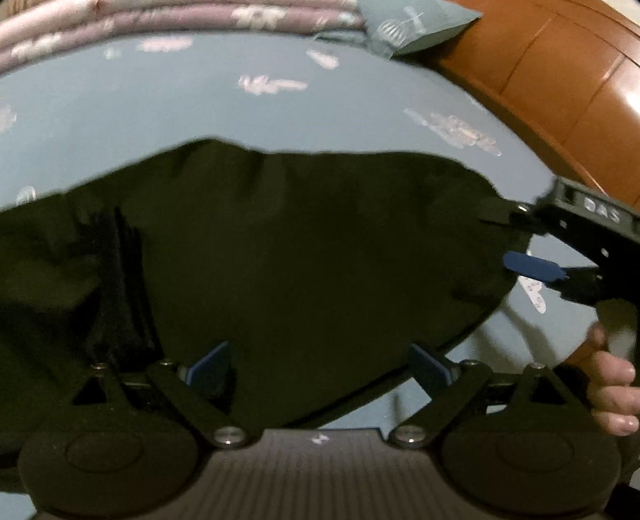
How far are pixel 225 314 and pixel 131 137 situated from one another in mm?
269

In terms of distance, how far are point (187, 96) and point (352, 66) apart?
46.5 cm

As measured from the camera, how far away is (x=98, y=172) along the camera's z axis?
0.250 meters

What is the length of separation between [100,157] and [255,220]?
211 millimetres

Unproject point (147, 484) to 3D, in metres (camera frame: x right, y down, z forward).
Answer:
(-0.033, 0.042, 0.039)

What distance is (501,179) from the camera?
473 millimetres

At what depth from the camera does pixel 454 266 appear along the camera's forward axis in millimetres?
265

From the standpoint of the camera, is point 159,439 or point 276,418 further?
point 276,418

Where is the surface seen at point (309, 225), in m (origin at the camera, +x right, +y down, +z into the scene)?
(-0.009, -0.028, 0.253)

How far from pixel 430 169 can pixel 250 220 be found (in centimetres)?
21.9

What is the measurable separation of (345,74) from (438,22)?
53.5 cm

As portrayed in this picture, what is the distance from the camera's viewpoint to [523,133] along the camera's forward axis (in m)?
0.700

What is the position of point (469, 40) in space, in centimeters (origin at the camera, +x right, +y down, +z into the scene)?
(51.6, -77.1, 77.0)

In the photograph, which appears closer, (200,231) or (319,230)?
(200,231)

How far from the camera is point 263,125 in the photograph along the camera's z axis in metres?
0.366

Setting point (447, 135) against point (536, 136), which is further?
point (536, 136)

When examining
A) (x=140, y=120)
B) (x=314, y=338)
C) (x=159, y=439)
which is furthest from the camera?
(x=140, y=120)

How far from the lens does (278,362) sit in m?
0.179

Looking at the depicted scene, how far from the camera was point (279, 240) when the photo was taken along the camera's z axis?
23.5 cm

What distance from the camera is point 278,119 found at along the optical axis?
38.3 cm

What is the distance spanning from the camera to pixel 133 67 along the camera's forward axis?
1.437 feet

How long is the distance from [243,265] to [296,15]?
3.214 feet

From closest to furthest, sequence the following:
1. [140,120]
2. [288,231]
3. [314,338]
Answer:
[314,338], [288,231], [140,120]
